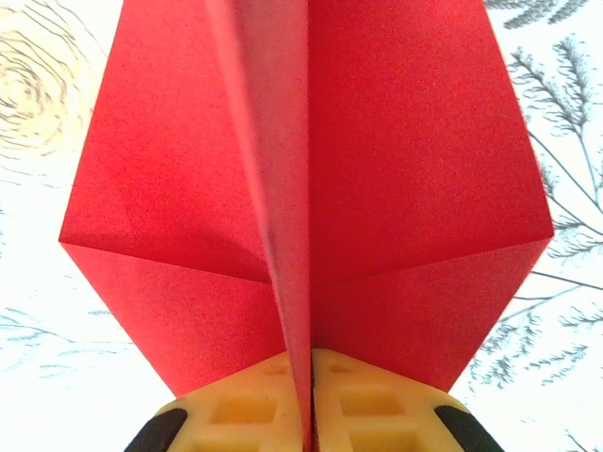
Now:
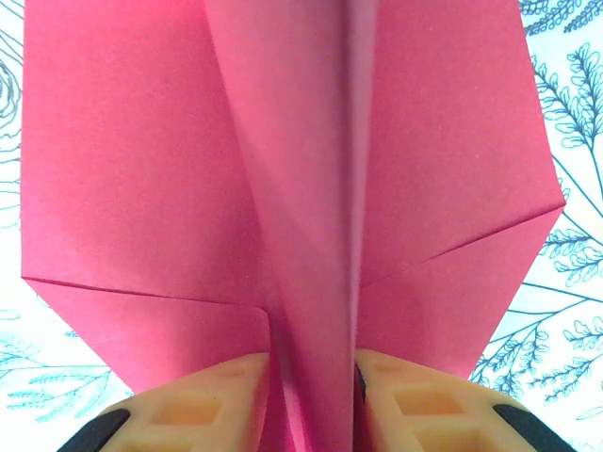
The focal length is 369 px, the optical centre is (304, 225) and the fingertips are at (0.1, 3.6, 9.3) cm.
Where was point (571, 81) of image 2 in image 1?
[558, 71]
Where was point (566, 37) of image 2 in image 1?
[551, 28]
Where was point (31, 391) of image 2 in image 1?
[59, 363]
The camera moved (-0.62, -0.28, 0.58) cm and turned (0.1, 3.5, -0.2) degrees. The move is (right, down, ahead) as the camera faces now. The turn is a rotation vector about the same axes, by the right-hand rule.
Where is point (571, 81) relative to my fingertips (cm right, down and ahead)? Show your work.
Match in image 1: (558, 71)
Lens distortion: small
Without the rotation = (558, 71) rotated by (-0.1, -3.5, 0.2) degrees = (526, 79)
Shift in x = 526 − 571 = -45 px
Pixels from centre = 526 − 304 = 222 px
Depth = (focal length × move right − pixels from centre × move ahead) / shift = (369 × (-0.62) − 222 × 0.58) / (-45) = (-228.78 − 128.76) / (-45) = -357.54 / (-45) = 7.9 cm
Right of the camera = (x − centre x) × depth / focal length = (571 − 304) × 7.9 / 369 = 5.7 cm
Down from the camera = (y − centre y) × depth / focal length = (81 − 225) × 7.9 / 369 = -3.1 cm
Offset = (right, down, depth) − fingertips = (5.7, -3.1, 7.9) − (0.1, 3.6, 9.3) = (5.6, -6.7, -1.4) cm
If I closed now, would that point be between the fingertips? no
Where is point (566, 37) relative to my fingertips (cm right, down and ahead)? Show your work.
Match in image 1: (551, 28)
Lens distortion: small
Without the rotation = (551, 28) rotated by (-0.1, -3.5, 0.2) degrees = (520, 37)
Shift in x = 520 − 566 = -46 px
Pixels from centre = 520 − 304 = 216 px
Depth = (focal length × move right − pixels from centre × move ahead) / shift = (369 × (-0.62) − 216 × 0.58) / (-46) = (-228.78 − 125.28) / (-46) = -354.06 / (-46) = 7.7 cm
Right of the camera ≈ 5.6 cm
Down from the camera ≈ -4.0 cm
Offset = (right, down, depth) − fingertips = (5.6, -4.0, 7.7) − (0.1, 3.6, 9.3) = (5.5, -7.6, -1.6) cm
If I closed now, would that point be between the fingertips? no
